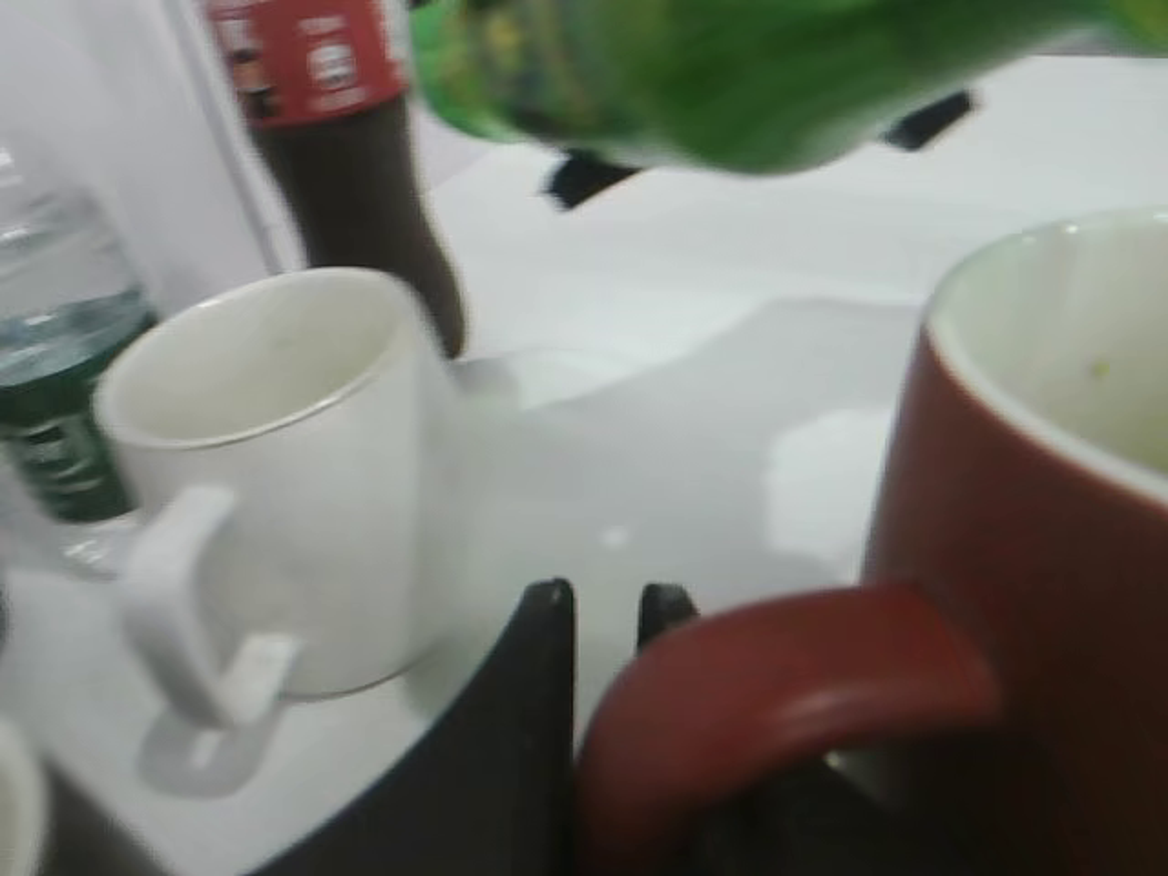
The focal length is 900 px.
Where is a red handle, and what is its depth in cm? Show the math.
Pixel: (785, 685)
Endpoints: (576, 785), (956, 622)
Span in the image = √((956 − 576)² + (785 − 622)²) = 413 px
Actual span ≈ 3.4 cm
Distance from the camera = focal length × actual span / span in the image = 900 × 3.4 / 413 = 7.4 cm
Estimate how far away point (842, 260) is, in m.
0.375
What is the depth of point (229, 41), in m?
0.267
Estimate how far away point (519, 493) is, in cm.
29.0
